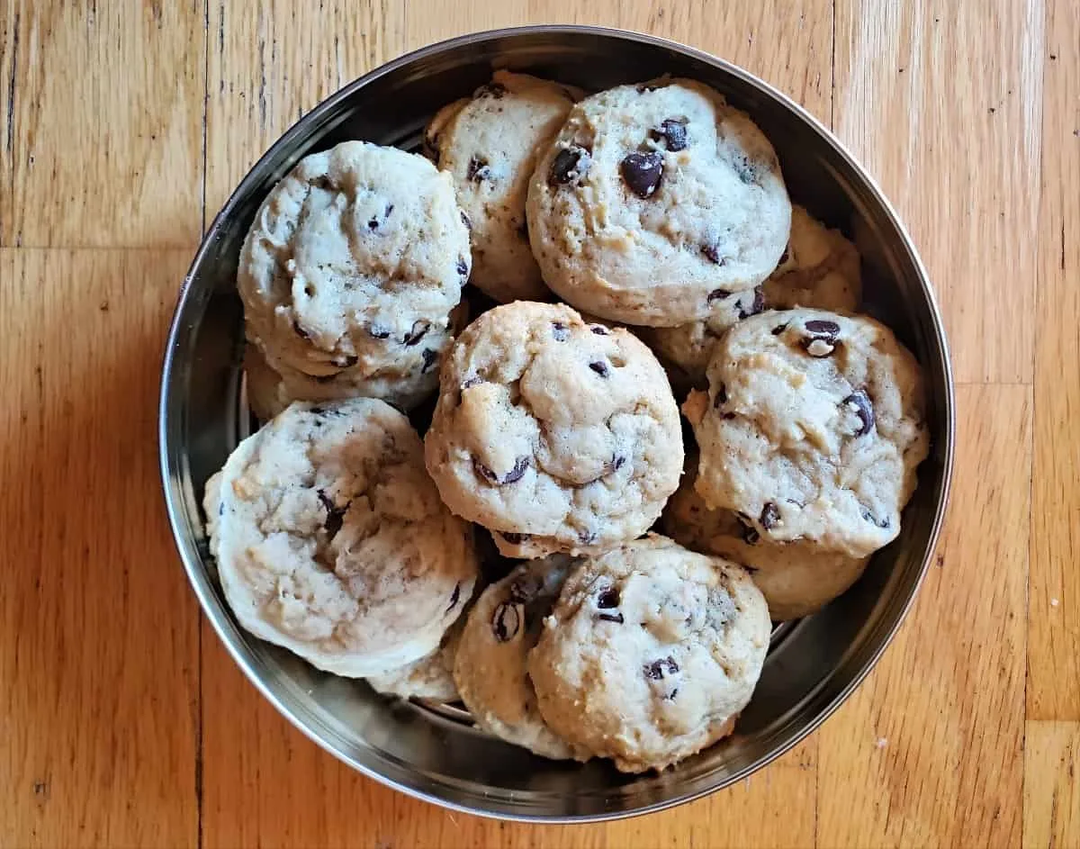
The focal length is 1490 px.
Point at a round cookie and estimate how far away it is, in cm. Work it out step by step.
Pixel: (338, 539)
Endpoints: (263, 429), (420, 655)
Size in the image = sqrt((420 - 263)^2 + (655 - 429)^2) = 275 px
Actual size ≈ 7.0 cm
Distance from the camera = focal length * actual size / size in the image = 1490 * 7.0 / 275 = 37.9 cm
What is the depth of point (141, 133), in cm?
42.2
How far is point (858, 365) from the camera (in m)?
0.38
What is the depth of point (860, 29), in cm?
42.3
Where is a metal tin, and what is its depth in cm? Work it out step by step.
Pixel: (439, 734)
Endpoints: (509, 31), (585, 820)
Size in the image = sqrt((585 - 509)^2 + (820 - 31)^2) = 793 px
Actual size ≈ 20.6 cm
Distance from the camera = focal length * actual size / size in the image = 1490 * 20.6 / 793 = 38.7 cm
